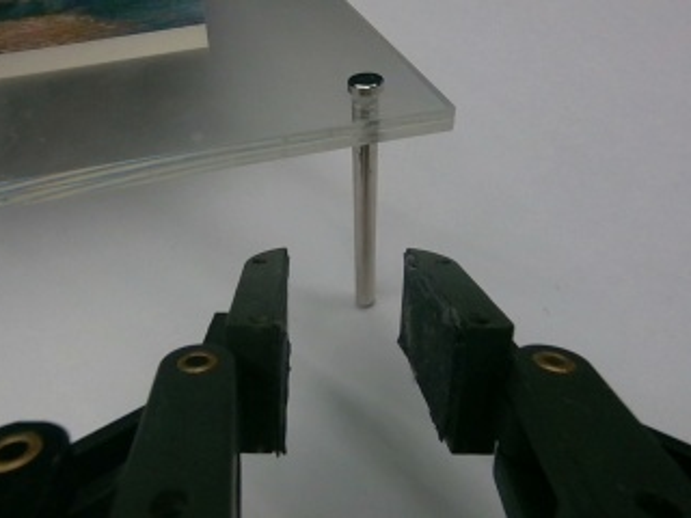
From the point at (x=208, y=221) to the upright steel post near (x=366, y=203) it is 8.5 cm.
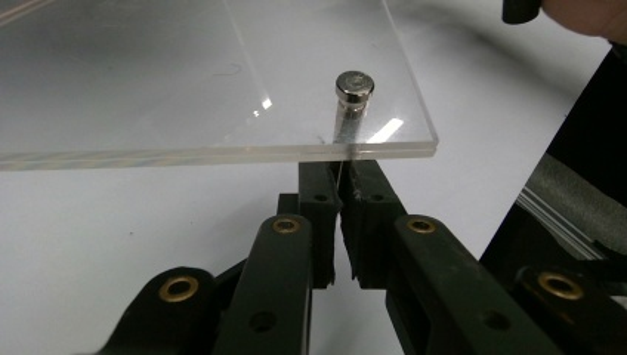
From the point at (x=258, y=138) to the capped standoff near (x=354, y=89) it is 6.8 cm.
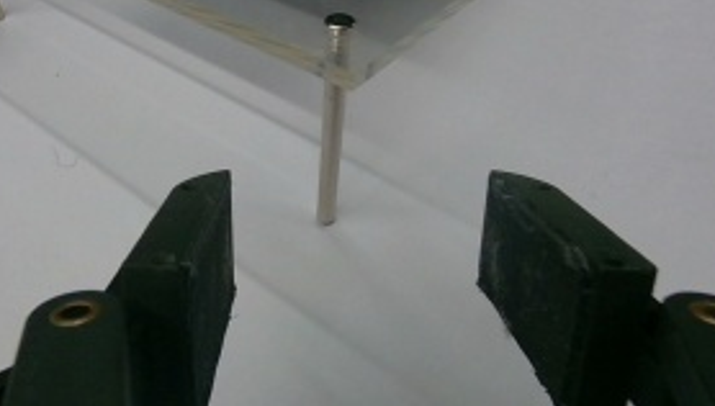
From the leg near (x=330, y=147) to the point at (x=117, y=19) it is 16.1 cm.
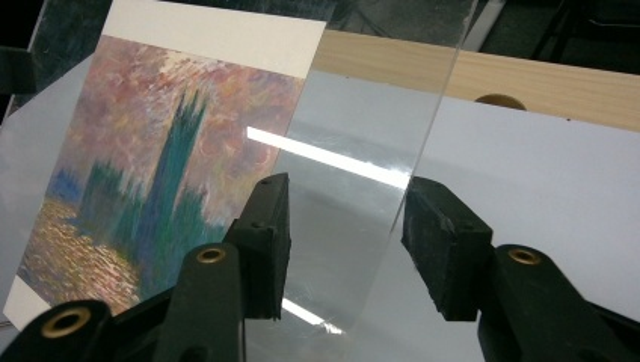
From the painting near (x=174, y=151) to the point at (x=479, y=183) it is 21.3 cm.
